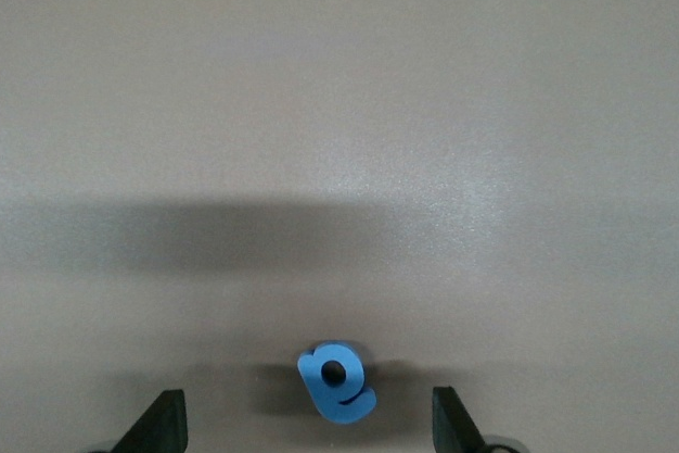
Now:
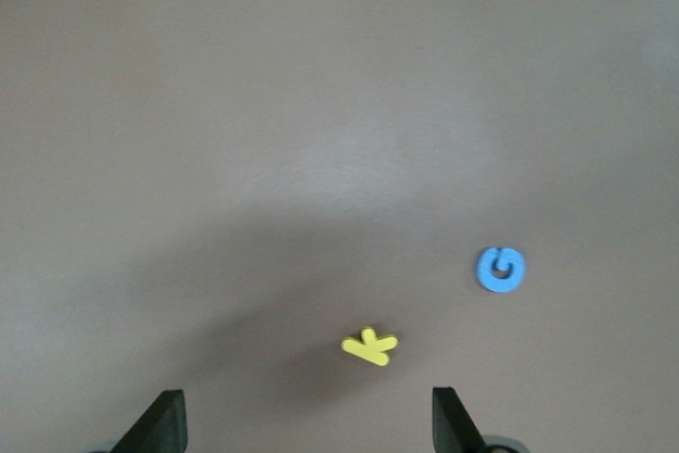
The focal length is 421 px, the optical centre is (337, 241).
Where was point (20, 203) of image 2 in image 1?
[162, 70]
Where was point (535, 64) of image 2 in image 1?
out of view
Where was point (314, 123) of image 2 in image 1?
[664, 139]
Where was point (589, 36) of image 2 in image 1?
out of view
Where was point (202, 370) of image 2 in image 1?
[325, 444]
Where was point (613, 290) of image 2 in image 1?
out of view
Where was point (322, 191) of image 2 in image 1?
[630, 248]
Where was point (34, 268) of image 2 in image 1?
[137, 179]
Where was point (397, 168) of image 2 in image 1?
out of view
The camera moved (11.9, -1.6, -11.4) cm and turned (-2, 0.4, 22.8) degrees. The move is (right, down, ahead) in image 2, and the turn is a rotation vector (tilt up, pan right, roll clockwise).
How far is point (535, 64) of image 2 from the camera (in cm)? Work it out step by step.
Same point in image 1: out of view, so can't triangulate
Depth by eye: about 28.2 cm
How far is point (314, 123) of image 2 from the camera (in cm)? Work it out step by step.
Same point in image 1: (664, 139)
Lens distortion: small
With the camera's turn undone = (664, 139) rotated by (2, -0.4, -22.8) degrees = (596, 4)
Parallax in x = 596 - 314 = 282 px
Pixels from centre = 596 - 337 = 259 px
Depth = (focal length * move right - pixels from centre * move ahead) / parallax = (421 * 11.9 - 259 * (-11.4)) / 282 = (5009.9 - (-2952.6)) / 282 = 7962.5 / 282 = 28.2 cm
